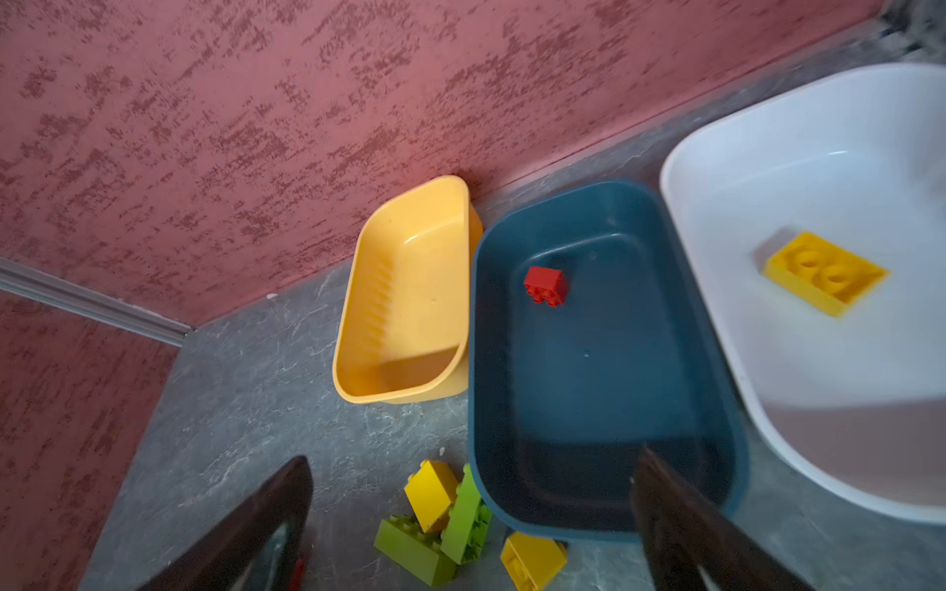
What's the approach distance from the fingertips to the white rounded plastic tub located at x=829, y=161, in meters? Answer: 0.209 meters
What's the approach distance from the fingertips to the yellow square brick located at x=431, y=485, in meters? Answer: 0.118 meters
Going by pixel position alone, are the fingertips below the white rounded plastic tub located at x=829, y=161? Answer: yes
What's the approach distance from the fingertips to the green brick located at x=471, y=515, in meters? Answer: 0.092 meters
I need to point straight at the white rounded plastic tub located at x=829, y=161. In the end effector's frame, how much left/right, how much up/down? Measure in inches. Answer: right by 11.3 inches, up by 2.1 inches
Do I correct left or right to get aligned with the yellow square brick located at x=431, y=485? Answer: left
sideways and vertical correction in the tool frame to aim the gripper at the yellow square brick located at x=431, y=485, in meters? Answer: left by 0.027 meters, down by 0.178 meters
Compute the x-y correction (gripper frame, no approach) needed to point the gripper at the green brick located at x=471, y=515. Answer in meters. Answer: right by 0.005 meters, down by 0.175 meters
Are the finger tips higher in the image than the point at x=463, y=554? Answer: yes
